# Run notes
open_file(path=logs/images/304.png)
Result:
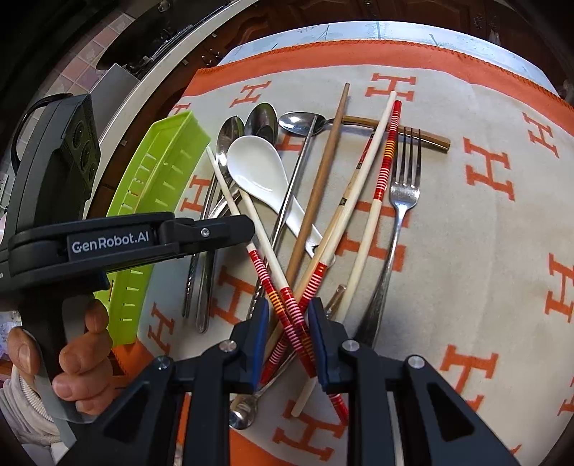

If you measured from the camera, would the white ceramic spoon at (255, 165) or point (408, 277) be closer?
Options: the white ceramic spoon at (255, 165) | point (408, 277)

point (408, 277)

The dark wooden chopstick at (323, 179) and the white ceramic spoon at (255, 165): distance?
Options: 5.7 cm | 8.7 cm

5.7 cm

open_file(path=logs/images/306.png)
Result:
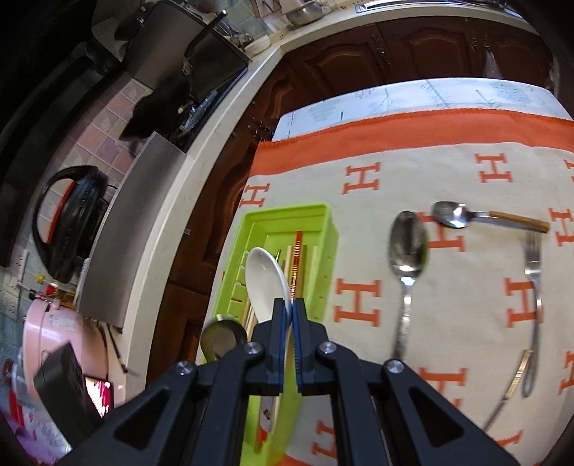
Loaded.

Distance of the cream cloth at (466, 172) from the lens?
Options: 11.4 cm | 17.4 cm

17.4 cm

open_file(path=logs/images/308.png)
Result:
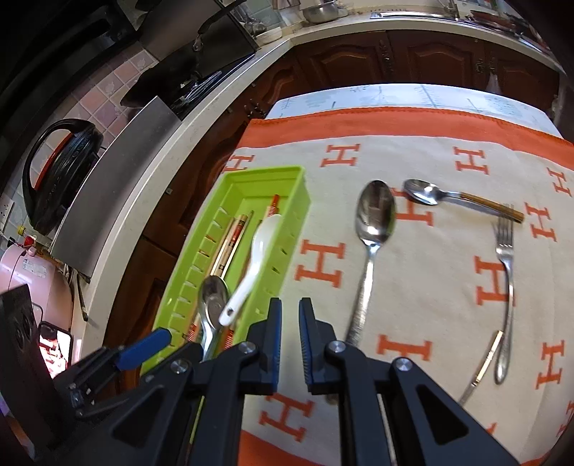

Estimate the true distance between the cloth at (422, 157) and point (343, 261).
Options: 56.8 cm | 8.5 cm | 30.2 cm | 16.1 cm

16.1 cm

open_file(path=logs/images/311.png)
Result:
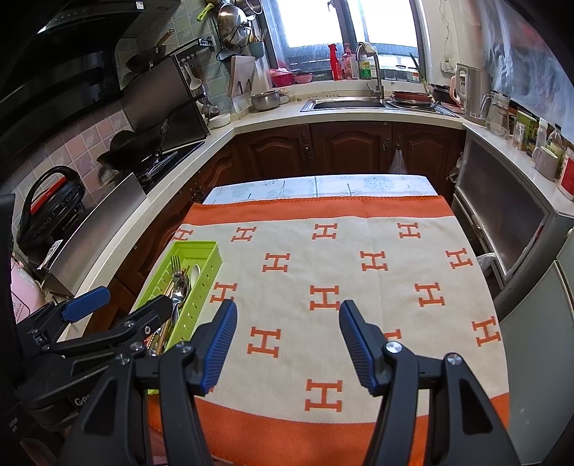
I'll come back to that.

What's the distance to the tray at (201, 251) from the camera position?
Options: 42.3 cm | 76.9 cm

42.3 cm

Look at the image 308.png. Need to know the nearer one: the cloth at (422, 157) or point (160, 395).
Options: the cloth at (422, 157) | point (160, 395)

point (160, 395)

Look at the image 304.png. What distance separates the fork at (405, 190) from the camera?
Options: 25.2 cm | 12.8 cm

12.8 cm

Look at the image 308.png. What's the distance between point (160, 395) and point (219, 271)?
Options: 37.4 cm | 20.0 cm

20.0 cm

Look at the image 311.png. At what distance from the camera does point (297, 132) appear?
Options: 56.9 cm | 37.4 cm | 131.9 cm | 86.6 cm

86.6 cm

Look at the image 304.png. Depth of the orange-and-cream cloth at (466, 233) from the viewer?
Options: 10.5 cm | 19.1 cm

10.5 cm

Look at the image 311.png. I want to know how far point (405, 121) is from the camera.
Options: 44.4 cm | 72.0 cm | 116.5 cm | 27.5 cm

72.0 cm

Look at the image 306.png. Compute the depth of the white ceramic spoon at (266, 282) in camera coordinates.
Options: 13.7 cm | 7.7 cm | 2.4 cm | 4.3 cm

13.7 cm

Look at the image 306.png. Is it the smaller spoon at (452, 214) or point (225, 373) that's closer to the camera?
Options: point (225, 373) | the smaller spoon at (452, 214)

point (225, 373)

